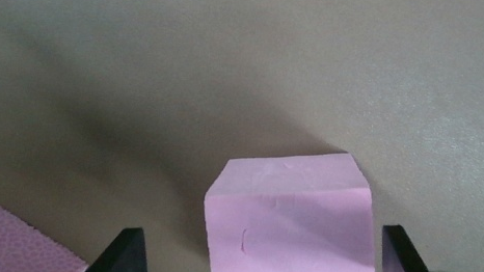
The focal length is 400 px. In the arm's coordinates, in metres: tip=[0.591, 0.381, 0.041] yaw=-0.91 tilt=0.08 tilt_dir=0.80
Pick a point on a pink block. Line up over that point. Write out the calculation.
Pink block: pixel (290, 219)
Going straight down, the gripper lands at: (264, 231)
Offset right in the image ≈ 0.011 m
Offset up in the image ≈ 0.011 m
Image right, in the arm's axes = (cos(yaw), sin(yaw)) = (cos(-0.91), sin(-0.91)) = (0.614, -0.790)
Image up, in the arm's axes = (-sin(yaw), cos(yaw)) = (0.790, 0.614)
Move = offset right × image right + offset up × image up = 0.011 × (0.614, -0.790) + 0.011 × (0.790, 0.614) = (0.015, -0.002) m
Target = tip + move = (0.591, 0.381) + (0.015, -0.002) = (0.606, 0.379) m
Distance to move = √(0.015² + (-0.002)²) = 0.015 m
Lined up already (within 0.02 m)? 0.015 < 0.02, so yes
